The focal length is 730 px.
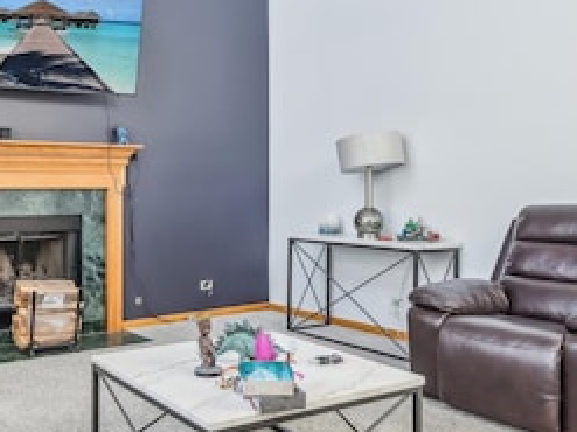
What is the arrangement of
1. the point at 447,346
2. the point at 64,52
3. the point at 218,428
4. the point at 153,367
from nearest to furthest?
the point at 218,428 < the point at 153,367 < the point at 447,346 < the point at 64,52

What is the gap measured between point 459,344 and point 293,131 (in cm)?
274

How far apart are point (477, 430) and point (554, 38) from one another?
2207 millimetres

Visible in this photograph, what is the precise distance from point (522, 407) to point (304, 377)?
1.15 meters

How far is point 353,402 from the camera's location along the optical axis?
2.43m

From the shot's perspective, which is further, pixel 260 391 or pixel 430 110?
pixel 430 110

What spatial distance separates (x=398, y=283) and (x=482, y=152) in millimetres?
1066

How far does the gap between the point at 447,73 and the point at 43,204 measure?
274 cm

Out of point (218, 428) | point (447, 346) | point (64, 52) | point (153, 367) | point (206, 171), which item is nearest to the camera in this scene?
point (218, 428)

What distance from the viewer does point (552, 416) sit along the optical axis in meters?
3.17

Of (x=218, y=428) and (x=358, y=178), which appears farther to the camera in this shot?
(x=358, y=178)

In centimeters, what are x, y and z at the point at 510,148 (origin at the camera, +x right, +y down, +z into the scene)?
(126, -40, 441)

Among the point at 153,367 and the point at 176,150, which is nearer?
the point at 153,367

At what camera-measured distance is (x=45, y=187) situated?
15.3 feet

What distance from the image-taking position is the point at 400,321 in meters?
5.05

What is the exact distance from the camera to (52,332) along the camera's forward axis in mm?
4440

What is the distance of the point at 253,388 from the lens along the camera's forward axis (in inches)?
87.1

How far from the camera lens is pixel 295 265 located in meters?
5.76

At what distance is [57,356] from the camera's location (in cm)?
433

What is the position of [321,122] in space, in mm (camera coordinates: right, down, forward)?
(222, -708, 5506)

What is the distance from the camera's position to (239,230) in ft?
18.9

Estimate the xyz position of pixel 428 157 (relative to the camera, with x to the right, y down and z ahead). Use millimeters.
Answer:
(874, -383, 4818)

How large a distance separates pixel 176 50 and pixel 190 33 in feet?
0.62
